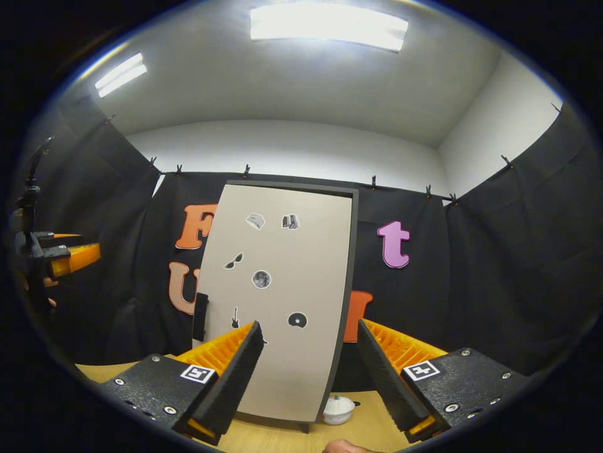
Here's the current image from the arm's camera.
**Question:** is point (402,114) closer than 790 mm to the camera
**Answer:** Nope.

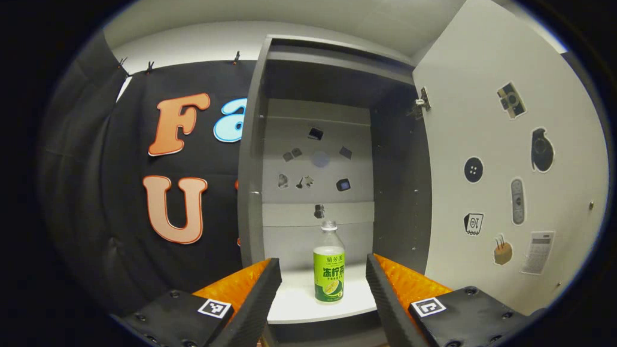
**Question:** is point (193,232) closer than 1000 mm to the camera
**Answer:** Yep.

